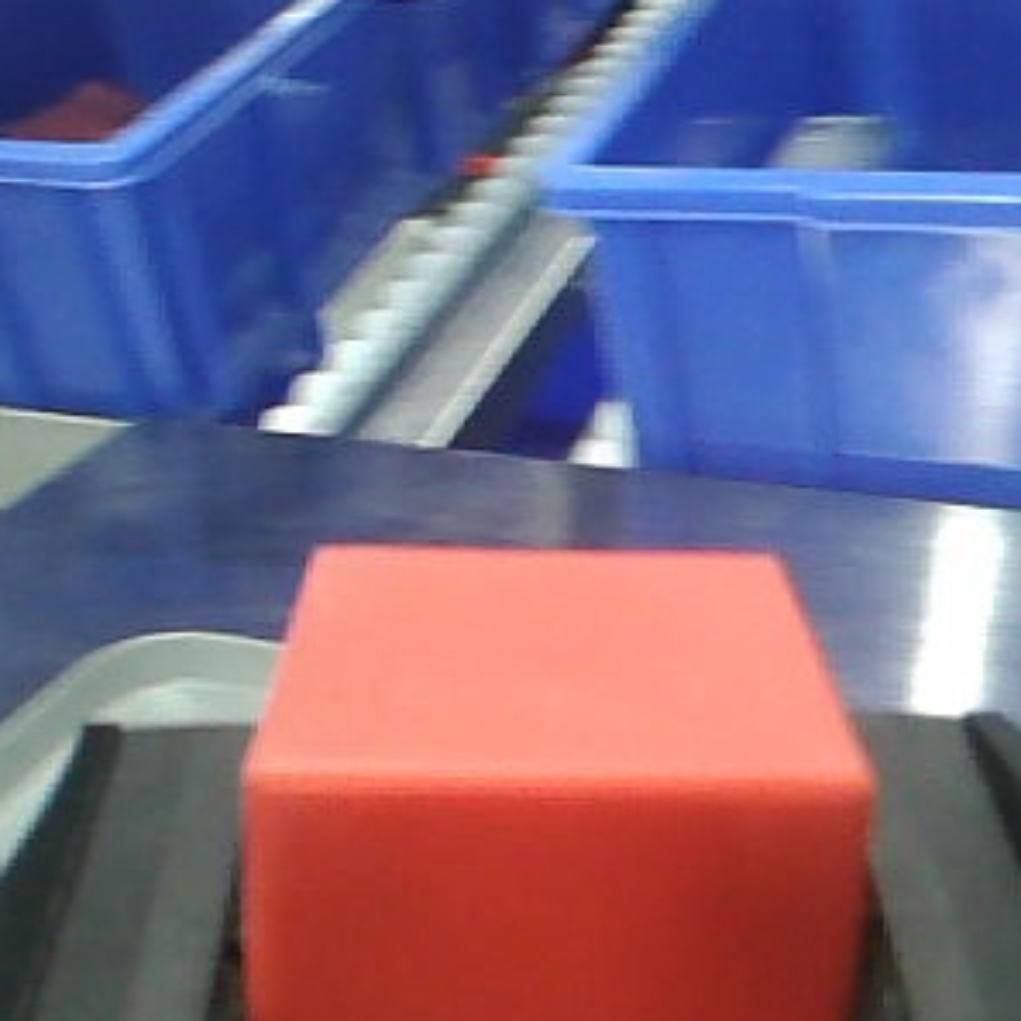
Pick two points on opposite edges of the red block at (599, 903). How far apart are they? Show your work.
Physical size ≈ 3.2 cm
Edge pixels: (242, 897), (867, 909)
Apparent size = sqrt((867 - 242)^2 + (909 - 897)^2) = 625 px
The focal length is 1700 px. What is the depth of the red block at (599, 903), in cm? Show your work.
Depth = focal length * physical size / apparent size = 1700 * 3.2 / 625 = 8.7 cm
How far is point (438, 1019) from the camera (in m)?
0.08
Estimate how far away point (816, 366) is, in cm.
69.5
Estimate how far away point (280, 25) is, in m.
0.90
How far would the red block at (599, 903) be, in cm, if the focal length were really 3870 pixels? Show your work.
Depth = focal length * physical size / apparent size = 3870 * 3.2 / 625 = 19.8 cm
